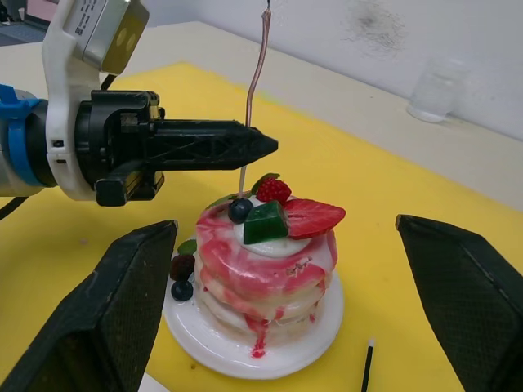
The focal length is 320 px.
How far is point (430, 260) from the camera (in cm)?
8.5
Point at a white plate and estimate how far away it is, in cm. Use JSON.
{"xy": [215, 350], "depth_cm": 18.1}
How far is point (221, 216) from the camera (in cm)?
17.9
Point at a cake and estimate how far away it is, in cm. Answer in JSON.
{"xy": [265, 255], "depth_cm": 16.2}
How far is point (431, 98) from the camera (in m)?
0.549
